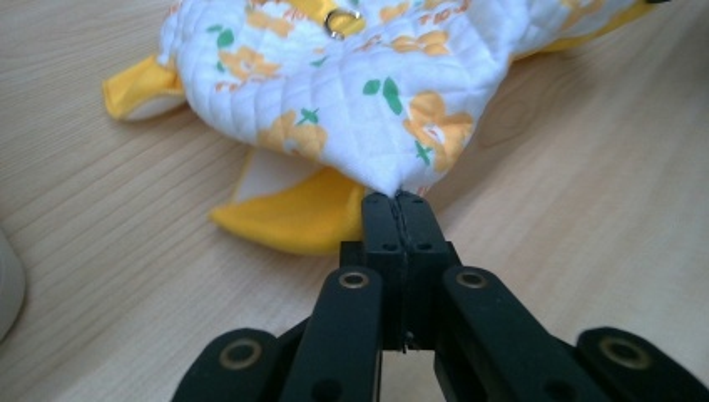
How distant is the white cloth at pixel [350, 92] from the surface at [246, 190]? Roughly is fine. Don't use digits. Six centimetres
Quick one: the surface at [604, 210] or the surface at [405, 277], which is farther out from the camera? The surface at [604, 210]
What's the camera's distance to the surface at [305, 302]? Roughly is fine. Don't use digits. Fourteen centimetres
